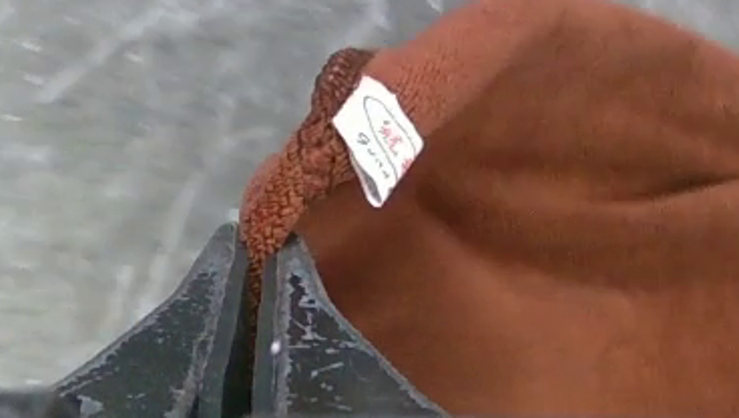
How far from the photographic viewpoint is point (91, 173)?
379 millimetres

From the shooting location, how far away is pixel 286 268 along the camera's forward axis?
0.12m

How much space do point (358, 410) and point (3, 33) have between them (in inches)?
14.10

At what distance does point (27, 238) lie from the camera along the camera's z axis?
0.36 m

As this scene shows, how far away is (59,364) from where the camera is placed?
357 millimetres

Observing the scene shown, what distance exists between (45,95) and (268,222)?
27.8 centimetres

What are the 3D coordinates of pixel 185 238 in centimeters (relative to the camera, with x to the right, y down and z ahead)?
(-8.4, 1.3, 38.9)

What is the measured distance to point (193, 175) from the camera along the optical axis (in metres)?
0.40

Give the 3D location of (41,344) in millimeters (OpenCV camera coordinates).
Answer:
(-137, 56, 356)

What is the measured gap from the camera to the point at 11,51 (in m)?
0.38

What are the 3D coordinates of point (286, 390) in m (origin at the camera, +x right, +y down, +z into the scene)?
(-0.008, 0.017, 0.081)

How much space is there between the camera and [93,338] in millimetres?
365

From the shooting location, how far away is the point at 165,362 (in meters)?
0.09

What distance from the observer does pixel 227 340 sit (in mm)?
95
